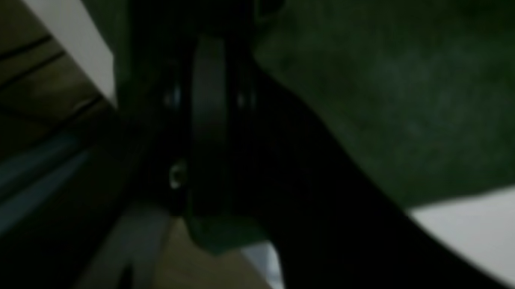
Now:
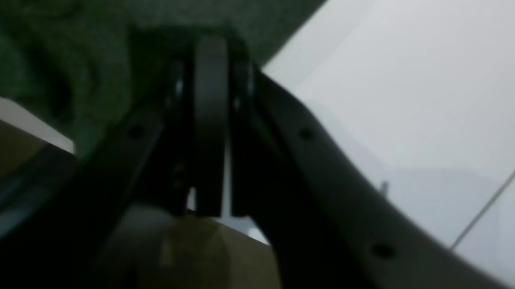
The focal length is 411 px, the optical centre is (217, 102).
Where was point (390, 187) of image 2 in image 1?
out of view
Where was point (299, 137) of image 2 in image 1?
on the gripper
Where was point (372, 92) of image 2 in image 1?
[512, 244]
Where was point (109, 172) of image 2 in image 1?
on the gripper
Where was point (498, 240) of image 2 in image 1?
out of view
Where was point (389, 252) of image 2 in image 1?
on the gripper
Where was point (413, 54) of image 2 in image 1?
out of view
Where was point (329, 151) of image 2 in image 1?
on the gripper
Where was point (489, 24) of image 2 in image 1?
out of view
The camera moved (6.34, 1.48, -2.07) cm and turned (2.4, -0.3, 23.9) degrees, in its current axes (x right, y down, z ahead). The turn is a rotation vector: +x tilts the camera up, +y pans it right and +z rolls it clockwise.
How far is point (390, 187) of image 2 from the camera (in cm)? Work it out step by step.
Match in image 1: out of view, so can't triangulate
Depth by eye ~ 19.2 cm
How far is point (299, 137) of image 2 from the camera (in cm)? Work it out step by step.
Match in image 1: it moves with the camera, so can't triangulate
Depth by eye ~ 8.1 cm
